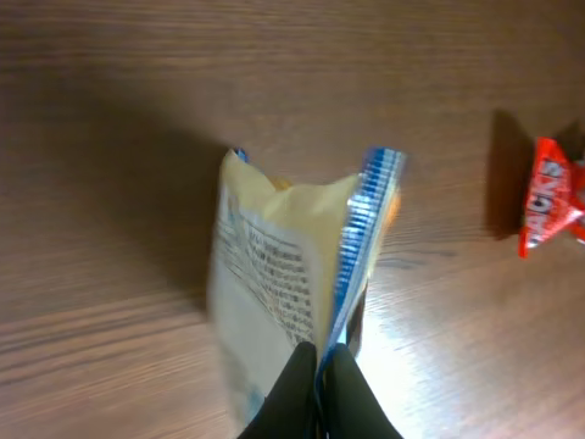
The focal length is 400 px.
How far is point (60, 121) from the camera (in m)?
0.231
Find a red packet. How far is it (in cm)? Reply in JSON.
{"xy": [551, 212], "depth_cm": 37.7}
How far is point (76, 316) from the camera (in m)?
0.245
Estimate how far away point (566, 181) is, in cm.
37.5
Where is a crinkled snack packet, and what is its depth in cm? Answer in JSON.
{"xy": [287, 268], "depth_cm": 12.7}
